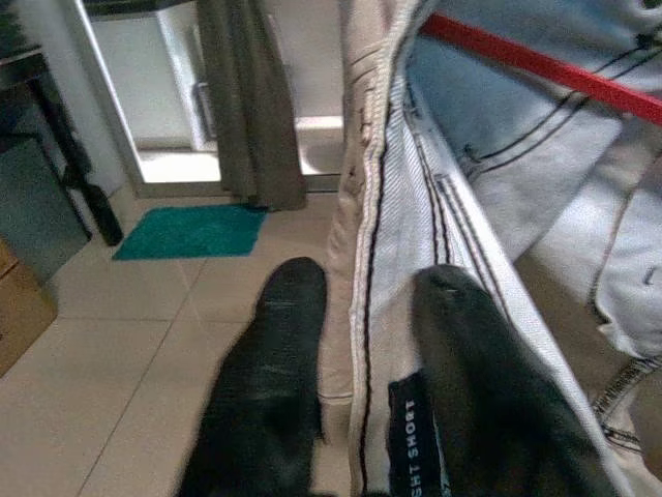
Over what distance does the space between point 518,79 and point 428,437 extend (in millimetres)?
114

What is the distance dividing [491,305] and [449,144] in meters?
0.082

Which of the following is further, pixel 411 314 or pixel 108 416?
pixel 108 416

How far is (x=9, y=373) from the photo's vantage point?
1.052 meters

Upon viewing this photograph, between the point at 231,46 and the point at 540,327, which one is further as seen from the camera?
the point at 231,46

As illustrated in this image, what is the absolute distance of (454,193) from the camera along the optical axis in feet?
0.394

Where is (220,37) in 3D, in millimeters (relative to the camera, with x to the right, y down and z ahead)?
(-311, -566, 1124)

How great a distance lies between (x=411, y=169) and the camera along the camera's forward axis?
10.7 centimetres

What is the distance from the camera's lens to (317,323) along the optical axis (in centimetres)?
7.8

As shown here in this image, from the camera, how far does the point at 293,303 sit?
0.079m

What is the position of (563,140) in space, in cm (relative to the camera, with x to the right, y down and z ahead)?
(7.6, -3.6, 14.1)

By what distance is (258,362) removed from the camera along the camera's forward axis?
0.065 m

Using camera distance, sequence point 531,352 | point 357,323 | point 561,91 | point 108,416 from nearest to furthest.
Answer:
point 531,352 < point 357,323 < point 561,91 < point 108,416

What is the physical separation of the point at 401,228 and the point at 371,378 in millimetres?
36

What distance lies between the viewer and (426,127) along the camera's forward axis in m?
0.124

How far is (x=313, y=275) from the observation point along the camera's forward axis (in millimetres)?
87

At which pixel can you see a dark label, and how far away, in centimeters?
(414,436), 8.3 centimeters
